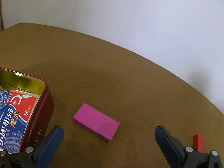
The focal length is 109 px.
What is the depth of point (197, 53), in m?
0.24
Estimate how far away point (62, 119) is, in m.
0.15
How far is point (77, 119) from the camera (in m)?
0.14
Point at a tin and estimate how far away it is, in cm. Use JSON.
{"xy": [46, 102], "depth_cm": 12.4}
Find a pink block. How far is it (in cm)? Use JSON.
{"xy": [96, 122], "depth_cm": 14.6}
